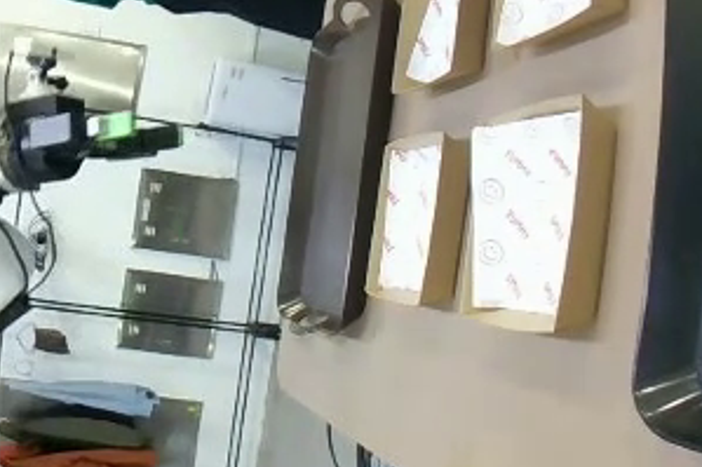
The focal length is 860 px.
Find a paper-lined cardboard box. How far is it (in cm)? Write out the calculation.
Position in the image: (423, 186)
Opposite edges: (408, 304), (432, 135)
Size in the image = sqrt((432 - 408)^2 + (304 - 135)^2) = 171 px
Real size ≈ 14.6 cm
Distance from the camera = focal length * real size / size in the image = 860 * 14.6 / 171 = 73.4 cm
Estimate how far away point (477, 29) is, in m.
0.674
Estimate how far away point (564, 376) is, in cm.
51.3
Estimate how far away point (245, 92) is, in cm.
437.9
